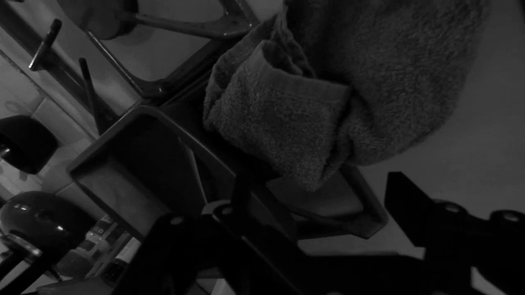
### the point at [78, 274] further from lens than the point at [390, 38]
yep

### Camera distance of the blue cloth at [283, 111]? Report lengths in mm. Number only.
210

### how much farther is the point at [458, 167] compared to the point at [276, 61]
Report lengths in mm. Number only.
35

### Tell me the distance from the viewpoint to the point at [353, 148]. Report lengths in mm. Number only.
229

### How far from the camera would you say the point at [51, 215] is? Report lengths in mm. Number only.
535

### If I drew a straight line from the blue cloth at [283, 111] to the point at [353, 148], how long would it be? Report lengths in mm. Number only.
64

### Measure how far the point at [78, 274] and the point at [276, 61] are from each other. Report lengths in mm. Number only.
459

